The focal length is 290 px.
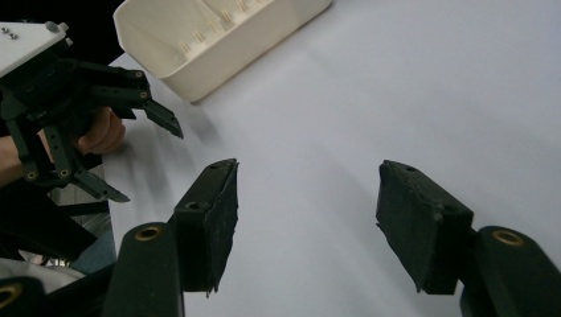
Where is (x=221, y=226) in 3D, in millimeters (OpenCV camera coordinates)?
(-16, 19, 80)

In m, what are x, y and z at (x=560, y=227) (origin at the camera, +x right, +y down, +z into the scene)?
(0.141, 0.035, 0.144)

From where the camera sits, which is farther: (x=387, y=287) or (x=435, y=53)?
(x=435, y=53)

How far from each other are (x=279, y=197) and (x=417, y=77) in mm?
146

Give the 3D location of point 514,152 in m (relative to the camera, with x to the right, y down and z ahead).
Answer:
(0.140, -0.003, 0.171)

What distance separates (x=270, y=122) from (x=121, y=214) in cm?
18.0

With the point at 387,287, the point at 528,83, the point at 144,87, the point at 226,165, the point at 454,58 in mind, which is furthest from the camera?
the point at 144,87

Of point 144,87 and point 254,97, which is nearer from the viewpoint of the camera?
point 144,87

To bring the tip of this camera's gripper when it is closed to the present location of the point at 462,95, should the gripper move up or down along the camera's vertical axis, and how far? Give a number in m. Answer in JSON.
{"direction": "up", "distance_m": 0.051}

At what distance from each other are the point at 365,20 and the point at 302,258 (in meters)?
0.244

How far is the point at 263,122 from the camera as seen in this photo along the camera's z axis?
0.904 feet

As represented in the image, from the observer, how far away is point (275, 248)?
0.202 m

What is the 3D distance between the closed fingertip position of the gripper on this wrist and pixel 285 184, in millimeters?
116

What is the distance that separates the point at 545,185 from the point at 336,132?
13.1cm

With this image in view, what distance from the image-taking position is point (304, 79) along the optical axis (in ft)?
0.931

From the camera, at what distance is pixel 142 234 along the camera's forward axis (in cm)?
6.8

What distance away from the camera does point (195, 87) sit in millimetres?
313

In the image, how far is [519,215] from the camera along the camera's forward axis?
0.504ft

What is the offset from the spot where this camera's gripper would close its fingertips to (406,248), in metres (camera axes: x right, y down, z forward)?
(0.028, 0.020, -0.030)

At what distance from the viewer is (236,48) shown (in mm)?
305

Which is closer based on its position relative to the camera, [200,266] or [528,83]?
[200,266]

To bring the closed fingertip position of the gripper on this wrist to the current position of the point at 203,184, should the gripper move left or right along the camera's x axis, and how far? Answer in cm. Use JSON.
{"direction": "left", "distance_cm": 3.1}

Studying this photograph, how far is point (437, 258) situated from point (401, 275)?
0.104 meters

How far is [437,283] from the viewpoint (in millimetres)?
73

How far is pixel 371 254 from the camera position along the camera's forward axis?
0.174 metres

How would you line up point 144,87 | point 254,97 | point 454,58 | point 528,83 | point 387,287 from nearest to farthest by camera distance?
point 387,287
point 528,83
point 454,58
point 144,87
point 254,97

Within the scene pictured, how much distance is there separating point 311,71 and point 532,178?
0.635 feet
